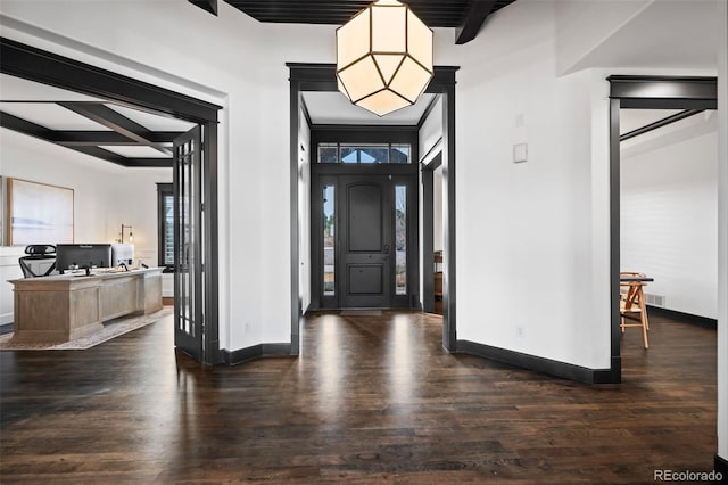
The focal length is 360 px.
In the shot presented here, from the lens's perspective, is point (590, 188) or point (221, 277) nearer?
point (590, 188)

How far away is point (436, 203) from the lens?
8.15m

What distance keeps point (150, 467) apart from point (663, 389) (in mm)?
3788

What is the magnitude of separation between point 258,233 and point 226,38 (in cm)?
198

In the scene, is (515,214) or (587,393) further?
(515,214)

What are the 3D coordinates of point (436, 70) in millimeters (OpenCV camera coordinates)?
(791, -1887, 3932)

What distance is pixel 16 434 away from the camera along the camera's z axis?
7.69 ft

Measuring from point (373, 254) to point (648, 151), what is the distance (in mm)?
5044

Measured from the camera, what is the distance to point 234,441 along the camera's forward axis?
2238 mm

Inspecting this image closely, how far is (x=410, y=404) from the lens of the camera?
271 centimetres

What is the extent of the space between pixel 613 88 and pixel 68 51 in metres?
4.46

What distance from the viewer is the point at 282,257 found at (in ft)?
12.8

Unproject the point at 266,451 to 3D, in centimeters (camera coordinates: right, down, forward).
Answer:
(-58, 124, 213)

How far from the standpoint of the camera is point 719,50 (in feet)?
6.23

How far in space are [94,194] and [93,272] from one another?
341cm

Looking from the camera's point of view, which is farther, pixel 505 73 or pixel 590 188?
pixel 505 73

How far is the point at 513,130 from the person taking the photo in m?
3.64

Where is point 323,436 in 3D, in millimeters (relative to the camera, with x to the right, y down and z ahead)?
(-257, 1235, 2285)

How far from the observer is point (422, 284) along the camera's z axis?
653 centimetres

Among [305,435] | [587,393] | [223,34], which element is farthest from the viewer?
[223,34]

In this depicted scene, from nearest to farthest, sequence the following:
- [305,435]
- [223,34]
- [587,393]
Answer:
[305,435]
[587,393]
[223,34]

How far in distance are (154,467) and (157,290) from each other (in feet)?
17.2

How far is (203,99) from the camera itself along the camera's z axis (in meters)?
3.56
